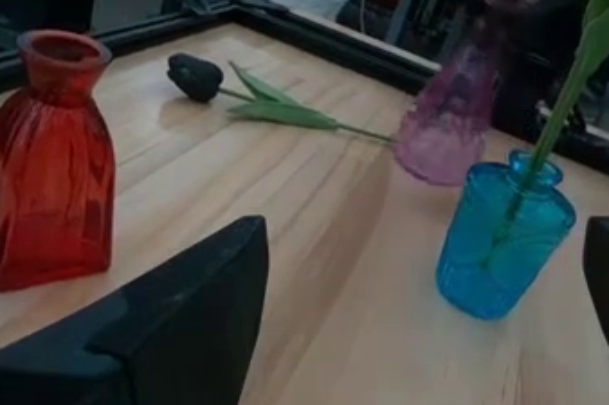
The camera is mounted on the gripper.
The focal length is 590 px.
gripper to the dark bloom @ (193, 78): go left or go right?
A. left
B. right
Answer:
A. left
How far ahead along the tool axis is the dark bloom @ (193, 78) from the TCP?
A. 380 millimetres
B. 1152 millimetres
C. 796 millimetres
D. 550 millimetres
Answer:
A. 380 millimetres
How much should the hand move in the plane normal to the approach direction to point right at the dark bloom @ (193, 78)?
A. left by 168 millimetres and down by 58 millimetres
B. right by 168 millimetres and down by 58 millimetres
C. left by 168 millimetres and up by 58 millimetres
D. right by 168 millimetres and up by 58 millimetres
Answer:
A. left by 168 millimetres and down by 58 millimetres
